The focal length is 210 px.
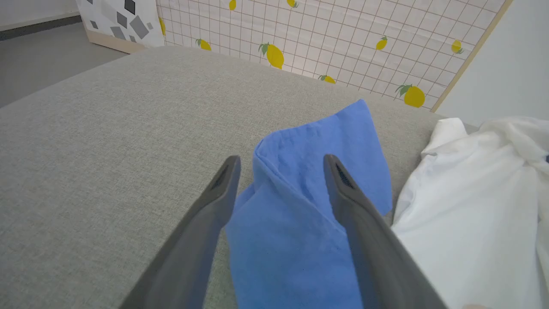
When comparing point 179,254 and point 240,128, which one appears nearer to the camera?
point 179,254

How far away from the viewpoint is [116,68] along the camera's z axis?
33.3cm

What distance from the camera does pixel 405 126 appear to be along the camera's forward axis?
1.018 ft

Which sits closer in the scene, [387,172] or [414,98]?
[387,172]

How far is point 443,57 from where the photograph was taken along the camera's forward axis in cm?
72.0

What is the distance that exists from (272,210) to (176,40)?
44.61 inches

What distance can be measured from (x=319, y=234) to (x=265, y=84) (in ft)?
0.86

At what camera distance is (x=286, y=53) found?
885 millimetres

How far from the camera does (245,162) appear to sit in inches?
8.19

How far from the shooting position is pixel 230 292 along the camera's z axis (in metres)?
0.13

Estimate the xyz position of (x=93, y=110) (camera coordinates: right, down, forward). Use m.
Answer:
(-0.211, -0.042, 0.239)

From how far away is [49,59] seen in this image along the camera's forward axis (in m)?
1.01

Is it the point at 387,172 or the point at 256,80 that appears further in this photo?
the point at 256,80

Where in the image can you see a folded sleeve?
[300, 193]

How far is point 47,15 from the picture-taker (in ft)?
4.08

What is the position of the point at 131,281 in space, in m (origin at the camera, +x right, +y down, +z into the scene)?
(-0.091, 0.087, 0.129)

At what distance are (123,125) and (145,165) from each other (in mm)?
70

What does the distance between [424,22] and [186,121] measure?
0.84 m
